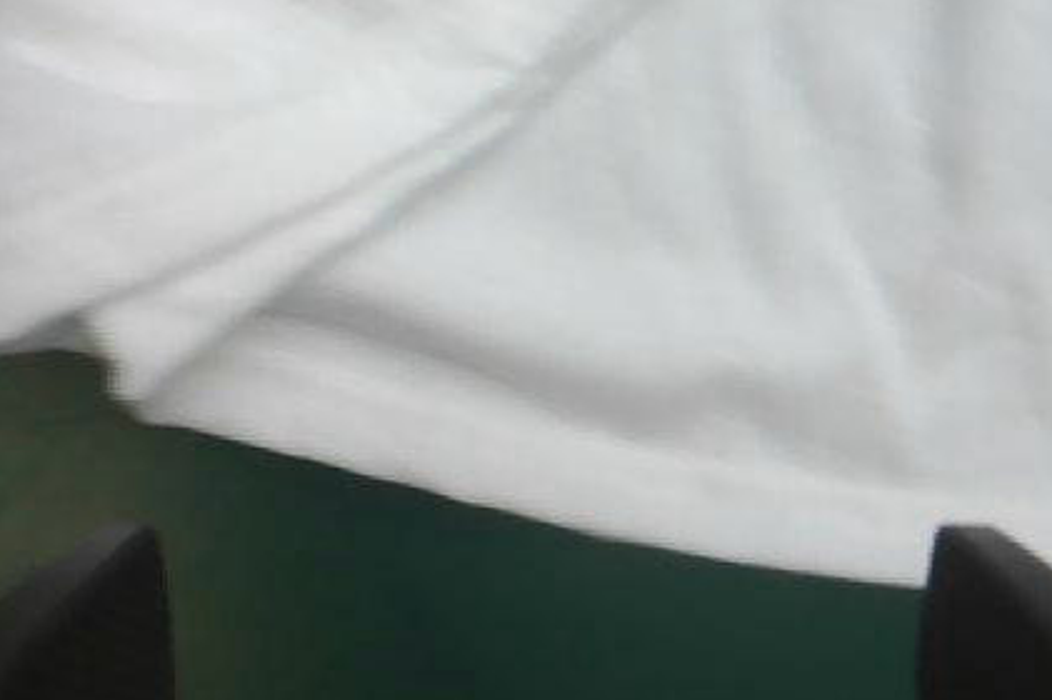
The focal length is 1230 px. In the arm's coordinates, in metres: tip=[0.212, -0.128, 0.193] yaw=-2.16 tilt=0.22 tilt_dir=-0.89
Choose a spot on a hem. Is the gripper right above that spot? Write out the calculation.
Hem: at (753, 498)
Going straight down, the gripper lands at: (512, 366)
Error right in the picture ≈ 0.046 m
Error up in the picture ≈ -0.029 m
Picture right, in the arm's axes = (cos(yaw), sin(yaw)) = (cos(-2.16), sin(-2.16)) = (-0.556, -0.831)
Picture up, in the arm's axes = (-sin(yaw), cos(yaw)) = (0.831, -0.556)
Move = error right · picture right + error up · picture up = 0.046 · (-0.556, -0.831) + (-0.029) · (0.831, -0.556) = (-0.050, -0.022) m
New position = tip + move = (0.212, -0.128) + (-0.050, -0.022) = (0.162, -0.150) m
Length of the move = √((-0.050)² + (-0.022)²) = 0.055 m
Lined up (within 0.02 m)? 0.055 ≥ 0.02, so no
